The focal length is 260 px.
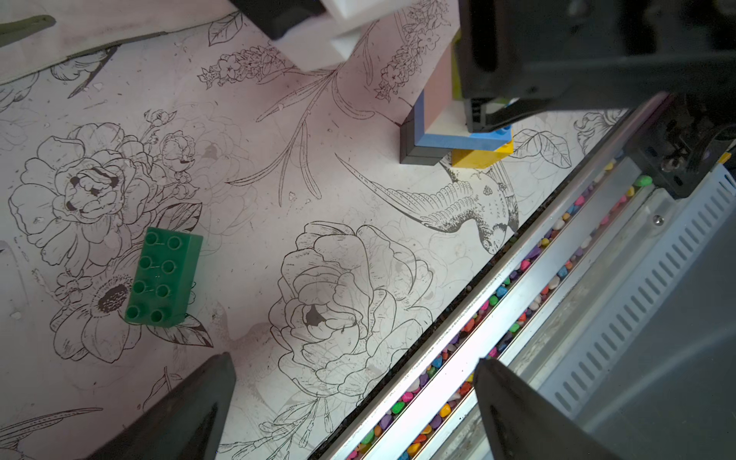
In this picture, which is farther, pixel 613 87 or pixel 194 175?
pixel 194 175

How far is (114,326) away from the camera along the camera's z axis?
7.61 inches

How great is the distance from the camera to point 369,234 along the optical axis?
0.220 meters

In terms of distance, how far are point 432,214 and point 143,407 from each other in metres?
0.263

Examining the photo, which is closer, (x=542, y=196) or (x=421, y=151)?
(x=421, y=151)

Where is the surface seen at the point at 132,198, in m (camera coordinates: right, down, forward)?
(-0.177, -0.020, 0.204)

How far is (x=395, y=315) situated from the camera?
0.704 ft

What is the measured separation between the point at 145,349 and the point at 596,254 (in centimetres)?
38.6

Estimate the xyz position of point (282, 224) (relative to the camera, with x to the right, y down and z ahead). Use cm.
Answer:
(-6.1, -0.1, 21.3)

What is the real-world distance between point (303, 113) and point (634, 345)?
1.145ft

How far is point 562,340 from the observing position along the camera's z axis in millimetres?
221

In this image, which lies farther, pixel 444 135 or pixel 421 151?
pixel 421 151

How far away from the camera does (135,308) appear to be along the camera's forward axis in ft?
0.580

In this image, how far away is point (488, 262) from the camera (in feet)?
0.746

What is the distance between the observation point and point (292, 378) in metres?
0.202

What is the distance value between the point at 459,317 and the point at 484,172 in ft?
0.405

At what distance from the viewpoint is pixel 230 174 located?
213 millimetres

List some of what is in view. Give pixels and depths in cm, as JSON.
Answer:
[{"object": "dark green brick", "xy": [163, 277], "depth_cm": 18.2}]
